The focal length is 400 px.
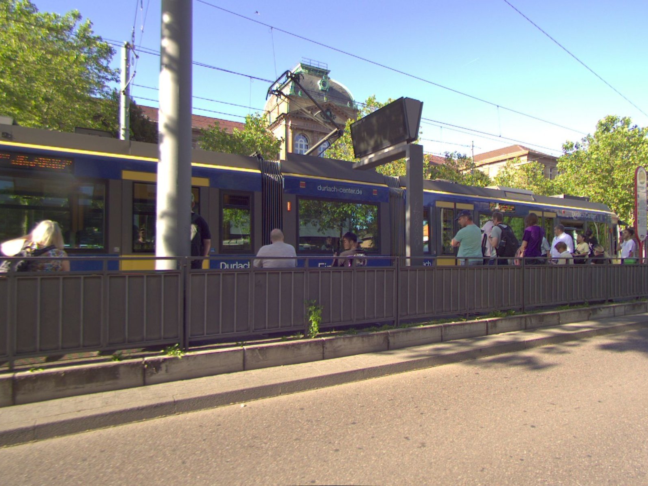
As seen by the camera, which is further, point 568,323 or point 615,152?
point 615,152

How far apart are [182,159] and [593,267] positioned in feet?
27.0

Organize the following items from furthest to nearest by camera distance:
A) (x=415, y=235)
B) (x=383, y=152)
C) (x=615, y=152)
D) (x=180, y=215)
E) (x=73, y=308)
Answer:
(x=615, y=152) → (x=383, y=152) → (x=415, y=235) → (x=180, y=215) → (x=73, y=308)

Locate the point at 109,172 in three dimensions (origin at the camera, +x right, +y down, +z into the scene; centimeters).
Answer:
(-379, -120, 719)

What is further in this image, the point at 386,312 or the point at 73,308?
the point at 386,312

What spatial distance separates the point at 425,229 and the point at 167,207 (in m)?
7.91

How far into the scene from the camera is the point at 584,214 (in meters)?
14.8

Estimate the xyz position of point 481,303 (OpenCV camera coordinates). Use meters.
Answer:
(2.60, 0.95, 6.47)

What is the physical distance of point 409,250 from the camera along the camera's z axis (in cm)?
631

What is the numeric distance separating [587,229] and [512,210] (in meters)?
2.24

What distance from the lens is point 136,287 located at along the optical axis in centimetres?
397

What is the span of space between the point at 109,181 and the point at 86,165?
1.42 feet

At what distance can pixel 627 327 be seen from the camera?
7.40 metres

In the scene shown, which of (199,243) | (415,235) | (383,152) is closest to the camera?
(199,243)

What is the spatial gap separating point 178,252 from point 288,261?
131 centimetres

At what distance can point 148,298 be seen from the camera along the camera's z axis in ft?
13.3

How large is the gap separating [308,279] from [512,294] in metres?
4.01

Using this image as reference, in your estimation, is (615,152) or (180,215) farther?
(615,152)

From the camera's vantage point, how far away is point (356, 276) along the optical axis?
17.4ft

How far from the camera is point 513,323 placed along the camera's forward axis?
21.7 feet

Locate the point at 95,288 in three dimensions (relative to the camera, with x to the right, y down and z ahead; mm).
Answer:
(-2151, 411, 3812)

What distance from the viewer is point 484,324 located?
6.32 metres

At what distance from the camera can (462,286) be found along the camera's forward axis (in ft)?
20.6
